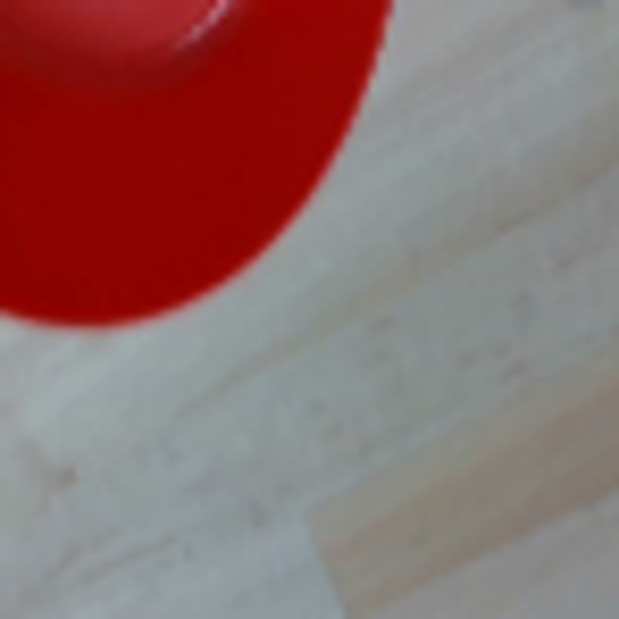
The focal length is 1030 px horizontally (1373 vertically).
(1) depth of the spot at pixel (455, 104)
Solution: 0.233 meters
(2) The spot at pixel (154, 380) is how far from the camera?
Solution: 0.259 meters
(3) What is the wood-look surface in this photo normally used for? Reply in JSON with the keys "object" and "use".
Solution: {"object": "wood-look surface, like a floor or tabletop", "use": "walking on or setting things on"}
(4) Along the viewing direction, how far away is the spot at pixel (522, 46)?
Solution: 0.228 meters
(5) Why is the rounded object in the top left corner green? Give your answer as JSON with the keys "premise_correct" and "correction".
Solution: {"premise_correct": false, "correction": "The rounded object in the top left corner is red, not green."}
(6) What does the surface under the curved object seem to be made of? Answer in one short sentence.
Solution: It seems to be made of wood or a wood-look laminate.
